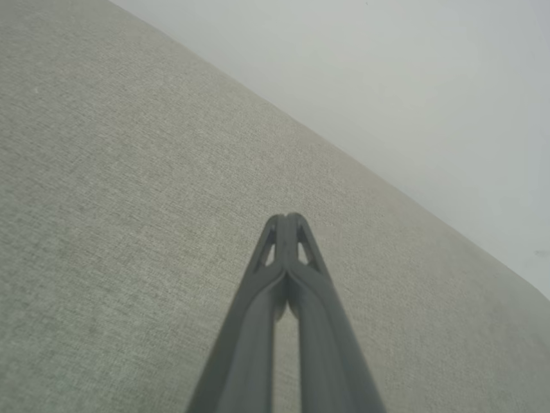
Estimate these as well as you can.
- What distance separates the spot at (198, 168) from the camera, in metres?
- roughly 0.26 m
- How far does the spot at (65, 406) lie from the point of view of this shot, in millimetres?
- roughly 141 mm
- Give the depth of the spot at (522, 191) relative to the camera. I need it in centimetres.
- roughly 66 cm
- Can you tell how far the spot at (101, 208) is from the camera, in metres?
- roughly 0.20 m
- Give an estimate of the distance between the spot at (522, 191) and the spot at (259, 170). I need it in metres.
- roughly 0.67 m
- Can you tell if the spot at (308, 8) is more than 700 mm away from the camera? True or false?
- false
